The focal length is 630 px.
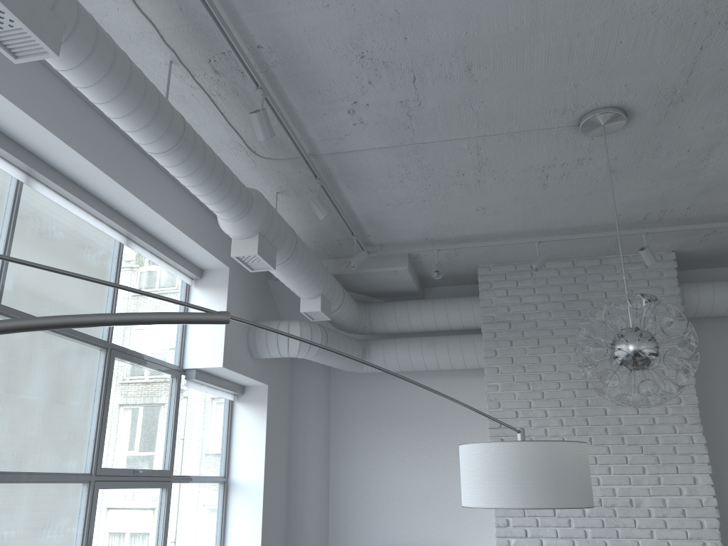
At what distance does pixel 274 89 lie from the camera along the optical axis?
317 cm

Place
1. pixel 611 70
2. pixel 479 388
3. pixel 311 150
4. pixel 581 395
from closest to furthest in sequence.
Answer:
pixel 611 70
pixel 311 150
pixel 581 395
pixel 479 388

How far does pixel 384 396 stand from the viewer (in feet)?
20.2

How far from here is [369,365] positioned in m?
1.74

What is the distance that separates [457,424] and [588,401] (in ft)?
4.16

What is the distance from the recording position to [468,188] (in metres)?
4.25

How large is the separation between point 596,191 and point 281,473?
11.8 ft

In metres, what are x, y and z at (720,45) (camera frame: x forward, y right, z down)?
(2.87, 1.62, -1.03)

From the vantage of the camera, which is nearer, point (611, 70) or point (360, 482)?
point (611, 70)

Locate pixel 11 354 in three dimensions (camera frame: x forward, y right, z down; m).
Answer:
(18.45, -10.31, 2.38)

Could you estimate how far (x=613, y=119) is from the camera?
338 cm

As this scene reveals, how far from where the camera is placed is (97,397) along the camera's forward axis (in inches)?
629

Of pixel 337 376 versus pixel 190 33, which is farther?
pixel 337 376

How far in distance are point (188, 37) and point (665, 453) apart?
14.8 ft

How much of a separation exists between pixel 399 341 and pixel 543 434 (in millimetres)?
1486

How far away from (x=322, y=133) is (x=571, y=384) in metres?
3.09

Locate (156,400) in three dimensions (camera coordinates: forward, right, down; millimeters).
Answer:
(33789, -11107, 6839)

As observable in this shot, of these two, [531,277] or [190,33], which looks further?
[531,277]

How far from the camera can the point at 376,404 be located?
20.1 ft

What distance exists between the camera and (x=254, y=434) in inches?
212

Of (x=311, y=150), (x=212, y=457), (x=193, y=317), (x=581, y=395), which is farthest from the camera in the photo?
(x=212, y=457)

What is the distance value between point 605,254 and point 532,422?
1.59 meters

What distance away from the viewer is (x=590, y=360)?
117 inches
